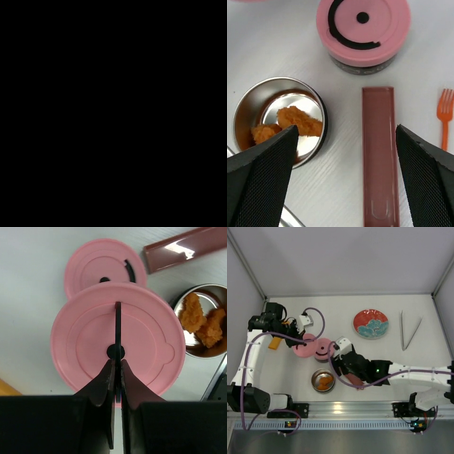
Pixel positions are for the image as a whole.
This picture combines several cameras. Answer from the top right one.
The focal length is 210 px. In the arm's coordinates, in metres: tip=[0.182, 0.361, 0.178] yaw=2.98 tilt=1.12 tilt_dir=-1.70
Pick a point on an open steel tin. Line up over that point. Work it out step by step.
Open steel tin: pixel (243, 114)
Where the gripper would land: (353, 140)
Error right in the image ≈ -0.147 m
Error up in the image ≈ 0.032 m
Image right, in the arm's axes = (cos(yaw), sin(yaw)) = (cos(2.98), sin(2.98)) = (-0.987, 0.161)
Image up, in the arm's axes = (-sin(yaw), cos(yaw)) = (-0.161, -0.987)
Move = error right * image right + error up * image up = -0.147 * (-0.987, 0.161) + 0.032 * (-0.161, -0.987) = (0.140, -0.055) m
Target = tip + move = (0.182, 0.361) + (0.140, -0.055) = (0.322, 0.306) m
Length of the move = sqrt(0.140^2 + (-0.055)^2) = 0.150 m
Lined up before the move (within 0.02 m)? 0.150 >= 0.02, so no
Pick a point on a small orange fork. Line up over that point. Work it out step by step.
Small orange fork: pixel (445, 114)
Where the gripper would land: (353, 140)
Error right in the image ≈ 0.135 m
Error up in the image ≈ 0.037 m
Image right, in the arm's axes = (cos(yaw), sin(yaw)) = (cos(2.98), sin(2.98)) = (-0.987, 0.161)
Image up, in the arm's axes = (-sin(yaw), cos(yaw)) = (-0.161, -0.987)
Move = error right * image right + error up * image up = 0.135 * (-0.987, 0.161) + 0.037 * (-0.161, -0.987) = (-0.139, -0.015) m
Target = tip + move = (0.182, 0.361) + (-0.139, -0.015) = (0.043, 0.346) m
Length of the move = sqrt((-0.139)^2 + (-0.015)^2) = 0.140 m
Lined up before the move (within 0.02 m)? 0.140 >= 0.02, so no
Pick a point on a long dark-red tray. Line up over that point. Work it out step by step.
Long dark-red tray: pixel (379, 152)
Where the gripper would land: (353, 140)
Error right in the image ≈ 0.037 m
Error up in the image ≈ -0.017 m
Image right, in the arm's axes = (cos(yaw), sin(yaw)) = (cos(2.98), sin(2.98)) = (-0.987, 0.161)
Image up, in the arm's axes = (-sin(yaw), cos(yaw)) = (-0.161, -0.987)
Move = error right * image right + error up * image up = 0.037 * (-0.987, 0.161) + (-0.017) * (-0.161, -0.987) = (-0.034, 0.023) m
Target = tip + move = (0.182, 0.361) + (-0.034, 0.023) = (0.148, 0.384) m
Length of the move = sqrt((-0.034)^2 + 0.023^2) = 0.041 m
Lined up before the move (within 0.02 m)? 0.041 >= 0.02, so no
